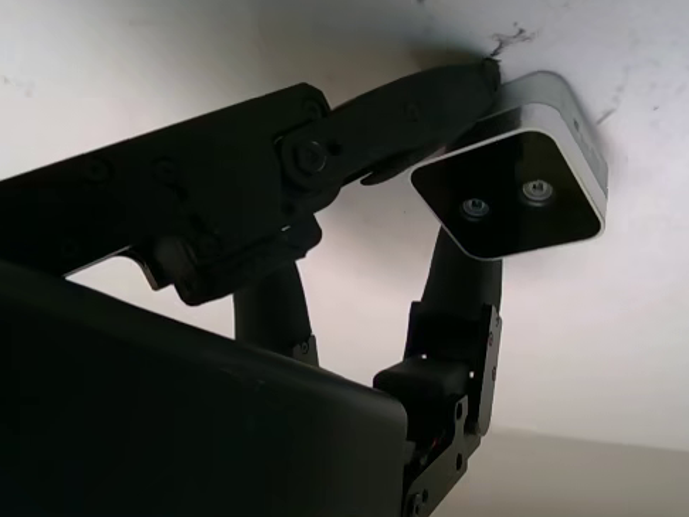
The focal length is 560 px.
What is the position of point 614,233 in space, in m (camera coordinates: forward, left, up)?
(0.200, -0.100, 0.009)

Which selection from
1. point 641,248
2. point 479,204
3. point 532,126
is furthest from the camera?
point 641,248

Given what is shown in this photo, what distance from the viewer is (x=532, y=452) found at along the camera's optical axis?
756 mm

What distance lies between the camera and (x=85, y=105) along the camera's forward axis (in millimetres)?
178

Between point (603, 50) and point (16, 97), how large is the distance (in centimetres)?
17.3

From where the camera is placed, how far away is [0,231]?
0.07 meters

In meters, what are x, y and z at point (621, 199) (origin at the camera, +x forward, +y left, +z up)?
(0.179, -0.091, 0.020)

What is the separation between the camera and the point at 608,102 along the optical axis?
0.458 ft

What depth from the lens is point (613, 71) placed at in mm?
130

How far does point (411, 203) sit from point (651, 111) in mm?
86

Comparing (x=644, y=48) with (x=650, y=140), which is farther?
(x=650, y=140)

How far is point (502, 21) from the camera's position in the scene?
122mm

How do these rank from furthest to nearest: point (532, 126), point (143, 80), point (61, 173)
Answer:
point (143, 80) > point (532, 126) > point (61, 173)

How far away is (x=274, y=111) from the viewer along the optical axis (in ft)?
0.30

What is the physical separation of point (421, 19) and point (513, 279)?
0.16 metres

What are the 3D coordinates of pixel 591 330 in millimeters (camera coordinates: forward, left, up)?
(301, -136, -40)

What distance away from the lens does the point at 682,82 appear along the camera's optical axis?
0.13 metres

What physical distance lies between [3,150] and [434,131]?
7.17 inches

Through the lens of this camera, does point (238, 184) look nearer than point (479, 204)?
Yes

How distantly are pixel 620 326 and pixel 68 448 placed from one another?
0.29m

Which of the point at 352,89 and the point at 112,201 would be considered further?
the point at 352,89

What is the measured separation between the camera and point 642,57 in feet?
0.41

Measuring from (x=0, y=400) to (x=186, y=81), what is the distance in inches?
4.99
